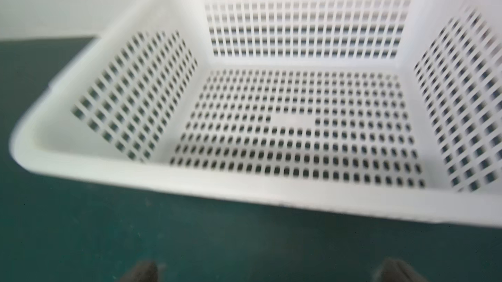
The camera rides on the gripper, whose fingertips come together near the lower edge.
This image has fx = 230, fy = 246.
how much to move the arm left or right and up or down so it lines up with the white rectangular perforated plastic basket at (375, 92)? 14 cm to the right / 1 cm up
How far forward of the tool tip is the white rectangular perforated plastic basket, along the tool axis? 24 cm
